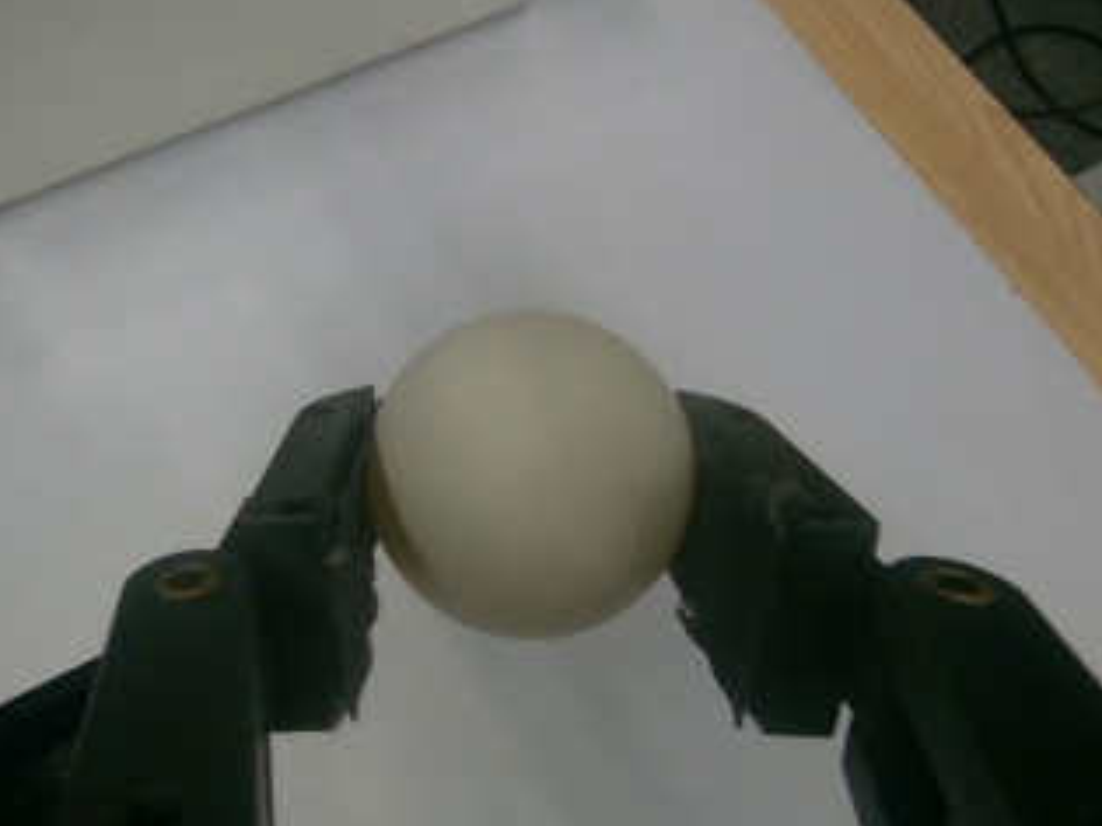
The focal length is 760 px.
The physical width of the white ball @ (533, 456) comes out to 3.8 centimeters.
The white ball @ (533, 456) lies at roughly 8.2 centimeters from the camera.
